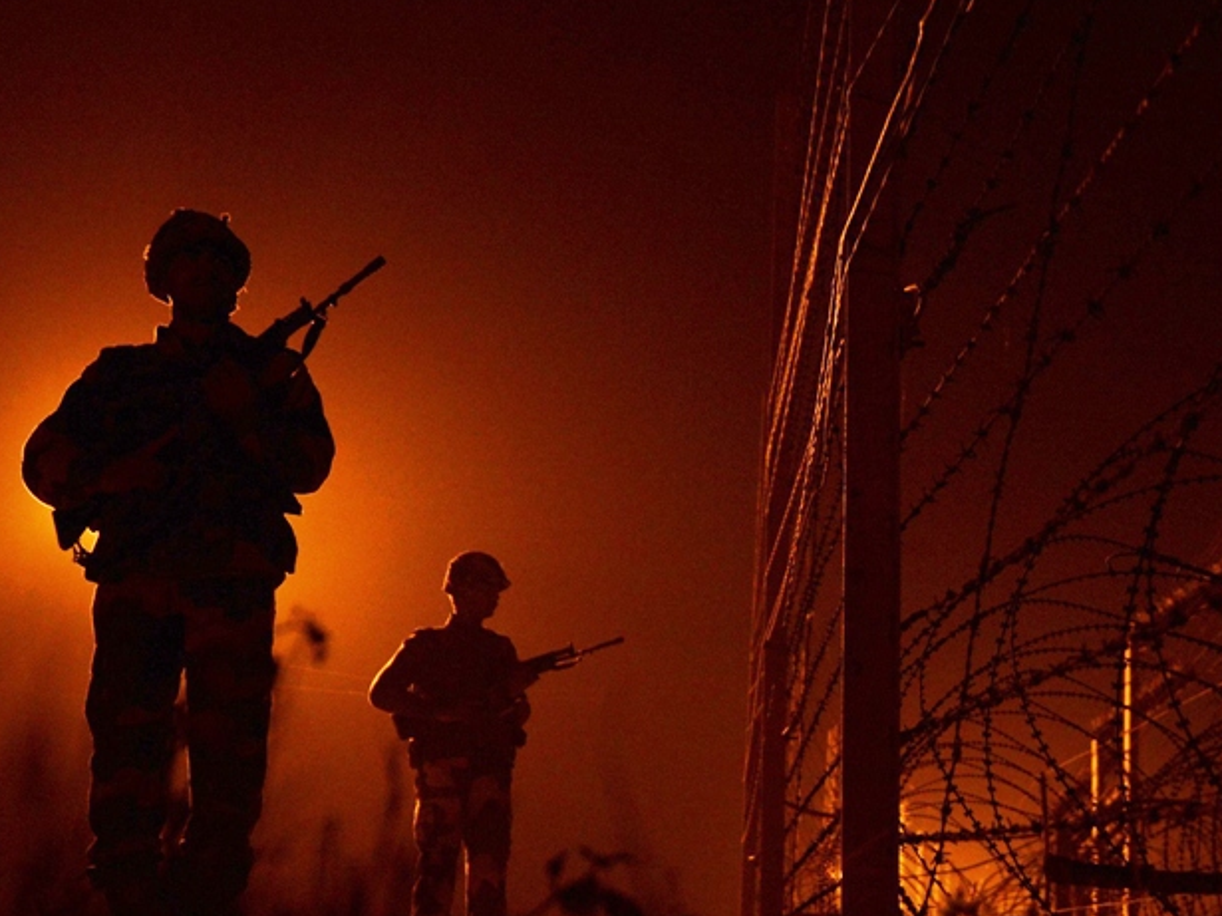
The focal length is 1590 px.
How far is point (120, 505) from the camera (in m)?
3.494
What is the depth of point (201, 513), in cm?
350.2
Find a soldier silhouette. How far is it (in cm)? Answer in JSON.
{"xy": [179, 583], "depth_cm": 348.9}
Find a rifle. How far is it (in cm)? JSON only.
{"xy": [269, 346], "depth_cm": 382.7}
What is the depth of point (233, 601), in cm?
350.0
